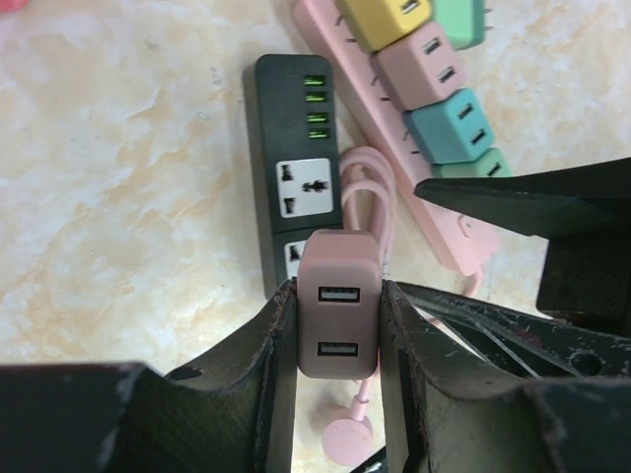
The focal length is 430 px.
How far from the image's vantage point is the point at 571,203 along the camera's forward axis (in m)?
0.16

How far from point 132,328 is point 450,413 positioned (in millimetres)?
255

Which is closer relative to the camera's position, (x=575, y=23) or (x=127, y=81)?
(x=127, y=81)

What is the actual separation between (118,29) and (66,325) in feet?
0.56

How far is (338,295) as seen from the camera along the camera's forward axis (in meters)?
0.13

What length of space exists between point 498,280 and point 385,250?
14.3 cm

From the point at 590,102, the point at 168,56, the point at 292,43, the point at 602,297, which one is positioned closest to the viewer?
the point at 602,297

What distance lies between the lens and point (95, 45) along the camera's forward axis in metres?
0.24

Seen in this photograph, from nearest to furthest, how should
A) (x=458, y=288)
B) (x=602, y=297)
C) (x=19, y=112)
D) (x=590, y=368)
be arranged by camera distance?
(x=590, y=368), (x=602, y=297), (x=19, y=112), (x=458, y=288)

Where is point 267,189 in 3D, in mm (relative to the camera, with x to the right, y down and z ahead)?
(-28, -28, 254)

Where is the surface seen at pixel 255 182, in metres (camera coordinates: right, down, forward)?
(-0.038, -0.034, 0.274)

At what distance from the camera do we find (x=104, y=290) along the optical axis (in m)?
0.26

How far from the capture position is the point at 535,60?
35.7 cm

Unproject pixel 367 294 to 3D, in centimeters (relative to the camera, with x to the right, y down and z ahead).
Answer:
(1.5, 1.7, 12.6)

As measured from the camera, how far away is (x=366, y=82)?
27.0cm

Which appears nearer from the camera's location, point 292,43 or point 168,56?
point 168,56

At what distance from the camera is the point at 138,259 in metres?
0.26

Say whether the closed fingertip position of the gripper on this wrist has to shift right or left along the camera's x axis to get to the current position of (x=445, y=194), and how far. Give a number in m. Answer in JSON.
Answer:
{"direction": "right", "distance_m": 0.050}

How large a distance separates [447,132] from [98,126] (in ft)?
0.66

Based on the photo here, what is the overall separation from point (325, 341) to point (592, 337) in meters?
0.09

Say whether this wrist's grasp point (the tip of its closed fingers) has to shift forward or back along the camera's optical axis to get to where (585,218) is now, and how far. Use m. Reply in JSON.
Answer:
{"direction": "forward", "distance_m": 0.023}

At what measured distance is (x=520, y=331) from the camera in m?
0.15

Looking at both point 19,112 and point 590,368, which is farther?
point 19,112

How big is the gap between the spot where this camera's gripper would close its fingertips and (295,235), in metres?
0.12

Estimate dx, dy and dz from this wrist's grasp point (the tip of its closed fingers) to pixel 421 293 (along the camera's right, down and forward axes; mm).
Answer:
(36, 5, 29)

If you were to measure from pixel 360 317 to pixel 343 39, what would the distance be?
0.647ft

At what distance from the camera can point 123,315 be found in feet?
0.86
